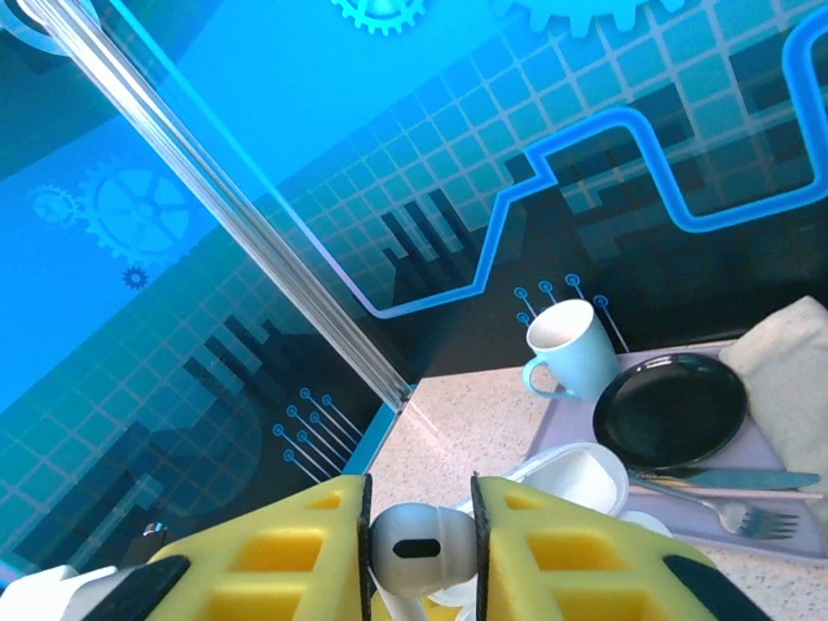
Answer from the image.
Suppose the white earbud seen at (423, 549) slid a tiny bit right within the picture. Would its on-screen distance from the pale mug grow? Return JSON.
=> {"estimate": "no"}
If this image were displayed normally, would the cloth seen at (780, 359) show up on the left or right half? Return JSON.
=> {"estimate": "right"}
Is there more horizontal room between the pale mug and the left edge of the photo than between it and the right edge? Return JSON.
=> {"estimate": "yes"}
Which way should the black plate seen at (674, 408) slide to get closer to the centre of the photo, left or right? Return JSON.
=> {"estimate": "left"}
